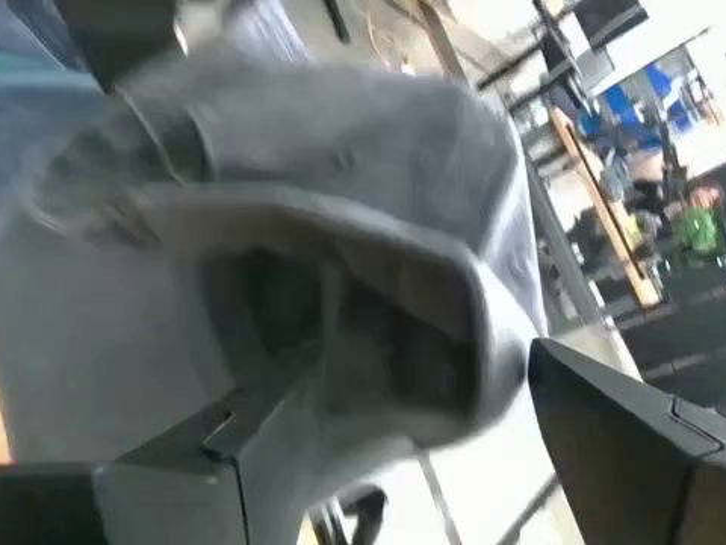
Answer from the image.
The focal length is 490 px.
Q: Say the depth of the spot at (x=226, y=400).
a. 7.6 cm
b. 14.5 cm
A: a.
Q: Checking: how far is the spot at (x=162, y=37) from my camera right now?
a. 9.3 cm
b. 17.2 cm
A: b.
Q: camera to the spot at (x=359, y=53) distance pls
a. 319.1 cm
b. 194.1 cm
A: a.
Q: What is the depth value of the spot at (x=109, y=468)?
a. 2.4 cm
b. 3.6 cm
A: b.
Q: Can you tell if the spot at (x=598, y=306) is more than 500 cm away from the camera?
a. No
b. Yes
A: a.
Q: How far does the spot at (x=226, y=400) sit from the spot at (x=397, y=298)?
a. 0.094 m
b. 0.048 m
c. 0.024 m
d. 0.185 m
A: b.
